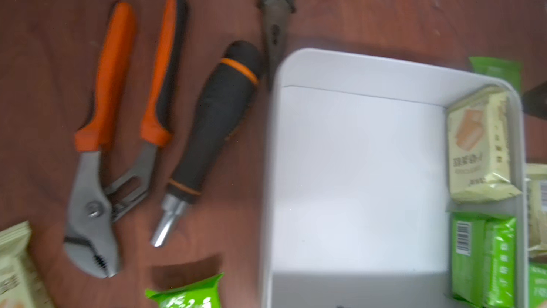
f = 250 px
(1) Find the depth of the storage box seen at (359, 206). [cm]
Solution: I'd say 21.9 cm.
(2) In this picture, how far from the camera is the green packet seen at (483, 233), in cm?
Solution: The green packet seen at (483, 233) sits about 19.6 cm away.
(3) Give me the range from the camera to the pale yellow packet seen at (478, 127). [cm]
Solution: Close to 20.4 cm.
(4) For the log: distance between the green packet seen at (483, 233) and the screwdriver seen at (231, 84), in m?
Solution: Around 0.223 m, point to point.
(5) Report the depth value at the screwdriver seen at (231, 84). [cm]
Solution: Around 18.0 cm.
